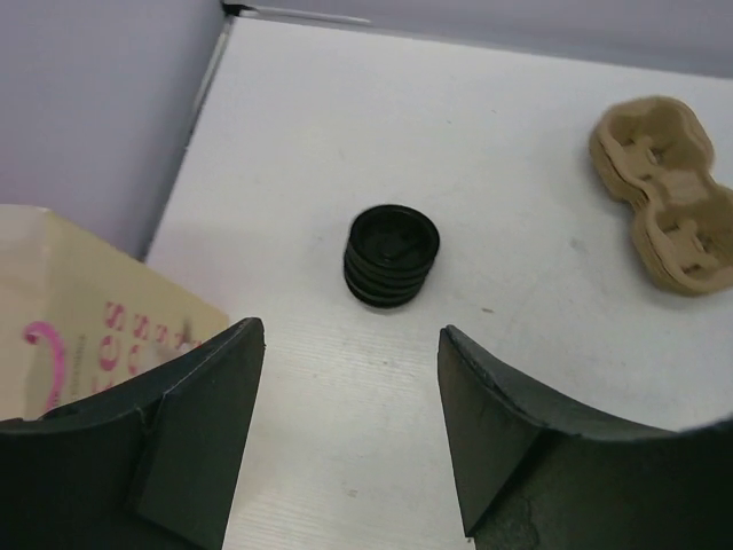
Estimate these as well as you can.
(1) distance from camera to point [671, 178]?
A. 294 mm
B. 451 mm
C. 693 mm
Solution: B
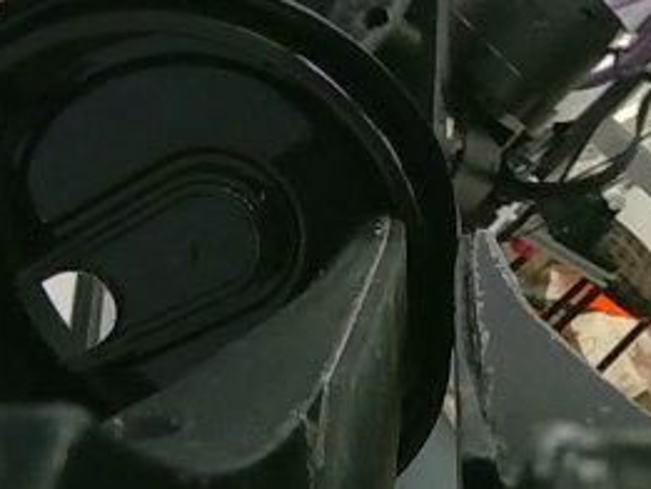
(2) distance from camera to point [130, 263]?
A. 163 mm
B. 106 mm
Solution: A
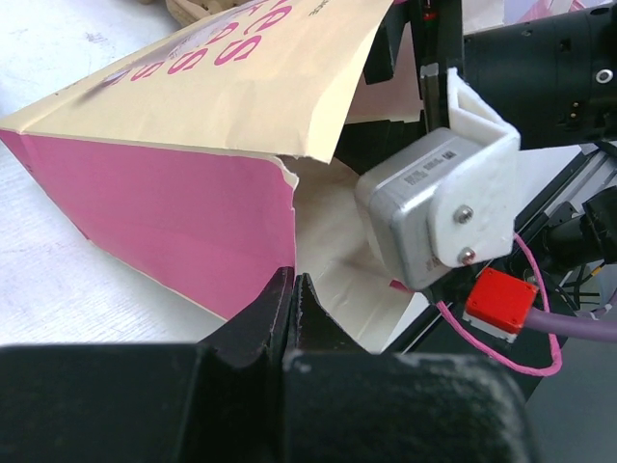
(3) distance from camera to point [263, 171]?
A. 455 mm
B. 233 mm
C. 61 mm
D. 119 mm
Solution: D
